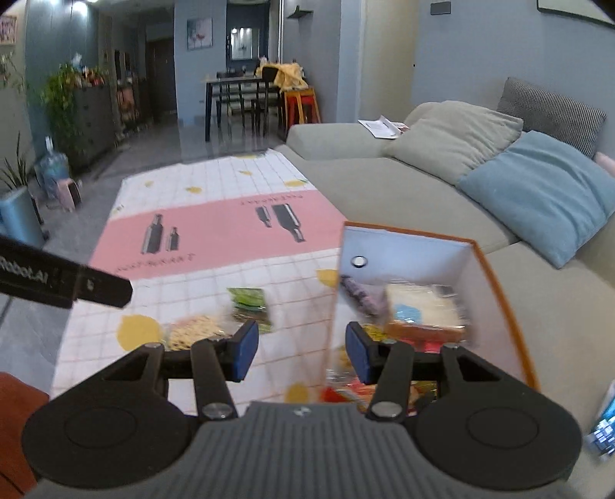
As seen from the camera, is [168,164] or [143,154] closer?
[168,164]

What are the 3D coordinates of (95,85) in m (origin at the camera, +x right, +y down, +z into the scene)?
(-2.406, -2.021, 2.199)

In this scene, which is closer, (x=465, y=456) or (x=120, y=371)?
(x=465, y=456)

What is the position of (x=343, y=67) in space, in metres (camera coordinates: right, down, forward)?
(0.352, -1.712, 2.134)

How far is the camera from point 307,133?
3.699 ft

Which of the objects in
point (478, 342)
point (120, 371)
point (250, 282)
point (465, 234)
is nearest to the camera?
point (120, 371)

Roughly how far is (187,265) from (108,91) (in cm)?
380.2

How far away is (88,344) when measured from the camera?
1.085 ft

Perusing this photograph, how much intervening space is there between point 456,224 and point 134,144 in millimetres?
4000

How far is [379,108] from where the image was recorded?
7.994 ft

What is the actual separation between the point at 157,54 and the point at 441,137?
546.5cm

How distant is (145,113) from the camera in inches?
165.67

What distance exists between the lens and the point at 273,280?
1.543ft

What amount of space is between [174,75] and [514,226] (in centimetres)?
505.0

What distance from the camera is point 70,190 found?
1521 millimetres

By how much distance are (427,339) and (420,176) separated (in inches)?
27.89

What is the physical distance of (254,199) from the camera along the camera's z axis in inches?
28.54

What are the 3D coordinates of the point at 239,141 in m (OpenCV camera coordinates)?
(-0.719, -1.325, 2.991)

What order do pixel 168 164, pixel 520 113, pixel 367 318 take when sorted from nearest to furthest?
pixel 367 318, pixel 520 113, pixel 168 164

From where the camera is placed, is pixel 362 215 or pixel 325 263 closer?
pixel 325 263

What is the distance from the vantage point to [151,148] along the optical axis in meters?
2.92

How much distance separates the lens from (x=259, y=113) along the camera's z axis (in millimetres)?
3436

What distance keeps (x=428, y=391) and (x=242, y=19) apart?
5.38 metres
